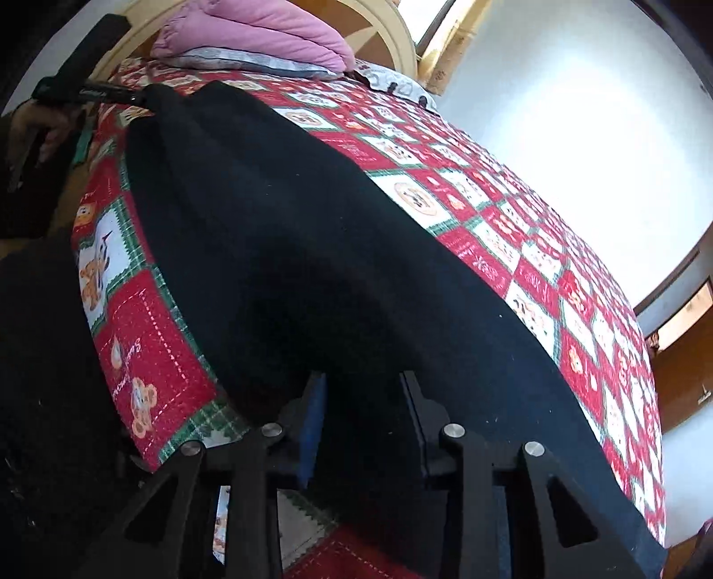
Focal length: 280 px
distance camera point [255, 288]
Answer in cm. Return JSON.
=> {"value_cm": 13.5}
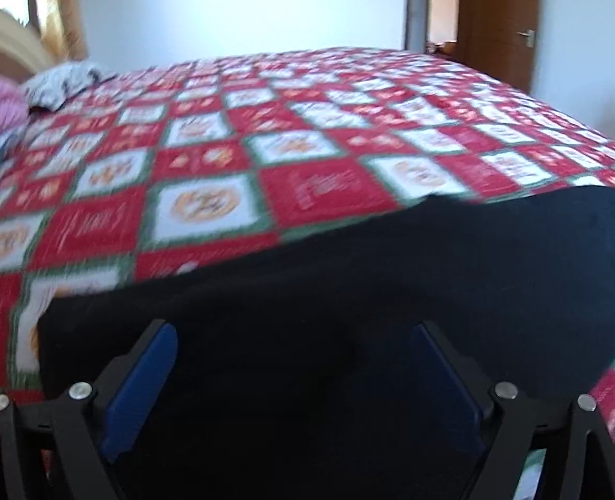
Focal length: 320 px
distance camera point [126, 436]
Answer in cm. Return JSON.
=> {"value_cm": 6.2}
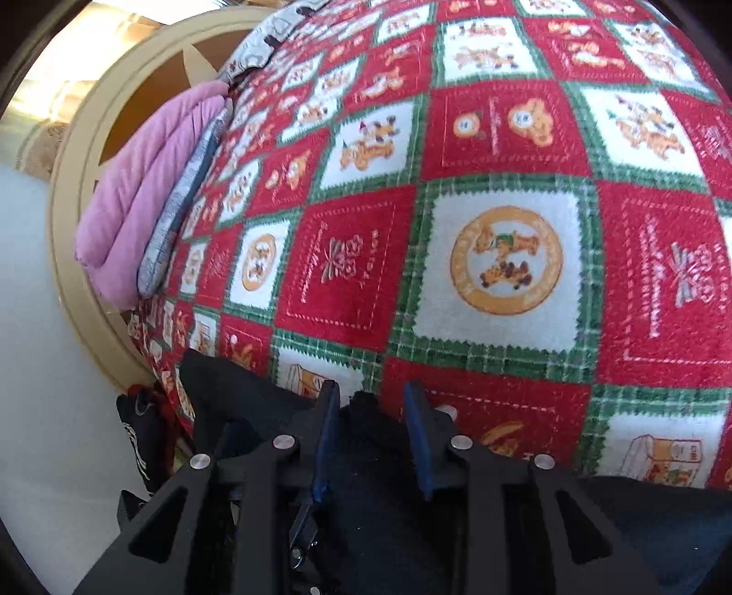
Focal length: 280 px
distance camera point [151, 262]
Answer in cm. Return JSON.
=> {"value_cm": 41.2}
